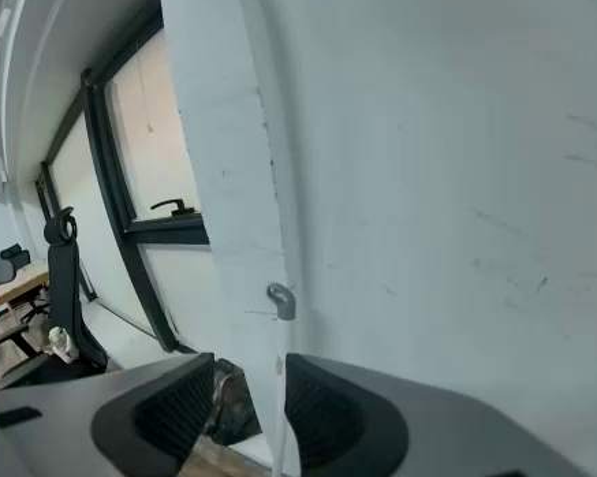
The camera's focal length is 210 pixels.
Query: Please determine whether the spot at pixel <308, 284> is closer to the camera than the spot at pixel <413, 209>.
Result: No
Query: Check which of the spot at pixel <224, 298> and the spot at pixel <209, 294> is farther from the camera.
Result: That's the spot at pixel <209, 294>.
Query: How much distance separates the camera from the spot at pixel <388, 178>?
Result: Around 0.204 meters.
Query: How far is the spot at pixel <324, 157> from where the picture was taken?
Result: 0.217 meters.
